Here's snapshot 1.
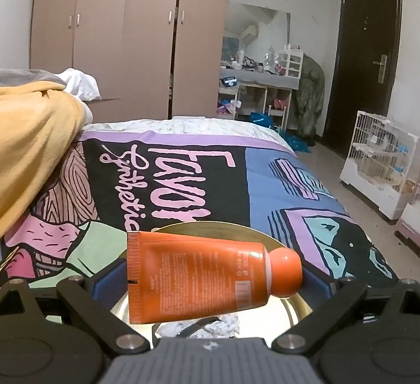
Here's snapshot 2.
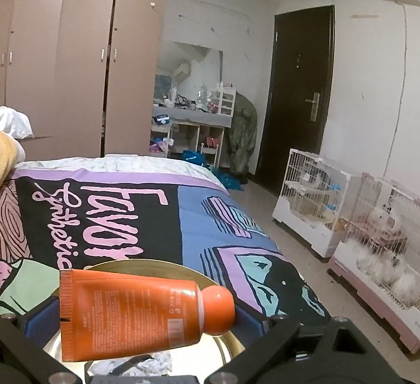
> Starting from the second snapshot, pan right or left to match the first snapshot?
left
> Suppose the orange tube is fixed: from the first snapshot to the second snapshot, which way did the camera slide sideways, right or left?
right
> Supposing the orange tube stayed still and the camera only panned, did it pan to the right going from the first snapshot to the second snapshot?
yes
